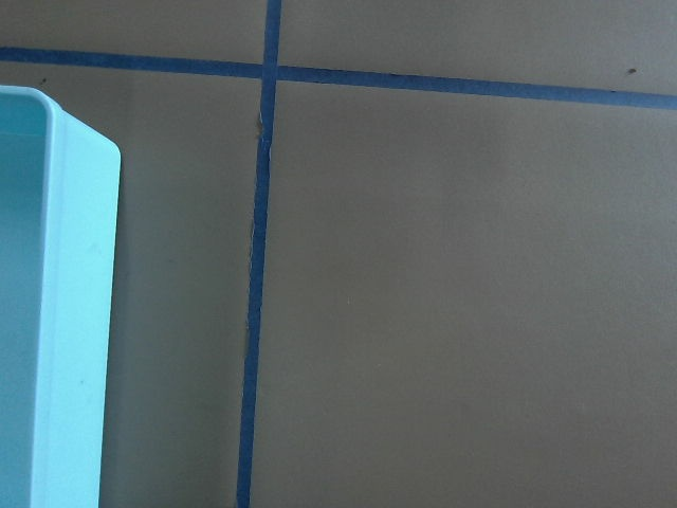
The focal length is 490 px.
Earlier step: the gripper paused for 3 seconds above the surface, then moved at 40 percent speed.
Along the viewing direction, how far away is the light blue bin at pixel (79, 318), in m?
=> 0.295
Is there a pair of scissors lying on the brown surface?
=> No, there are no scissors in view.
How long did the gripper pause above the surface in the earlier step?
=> 3 seconds
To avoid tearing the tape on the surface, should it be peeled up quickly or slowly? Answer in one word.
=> Slowly
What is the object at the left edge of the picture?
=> It is a light blue open bin, only partly in view.
